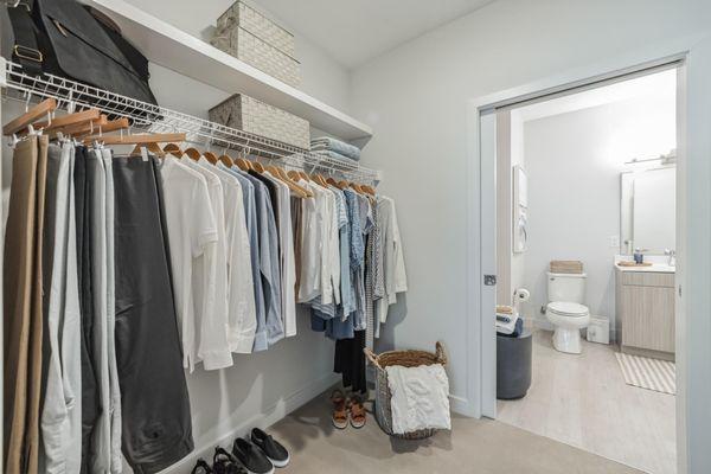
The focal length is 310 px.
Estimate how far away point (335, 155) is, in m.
1.988
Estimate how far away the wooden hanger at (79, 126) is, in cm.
95.2
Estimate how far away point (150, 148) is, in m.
1.229
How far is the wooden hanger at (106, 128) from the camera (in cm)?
96.1
